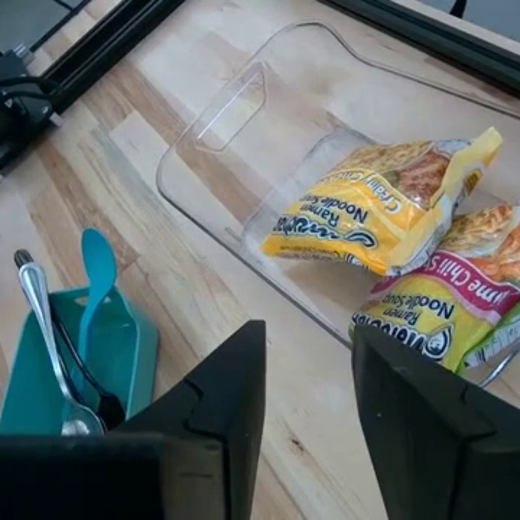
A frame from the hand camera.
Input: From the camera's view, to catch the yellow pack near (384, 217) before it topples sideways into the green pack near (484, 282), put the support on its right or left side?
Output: Right
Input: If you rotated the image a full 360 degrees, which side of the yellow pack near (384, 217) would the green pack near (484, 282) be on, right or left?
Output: Right
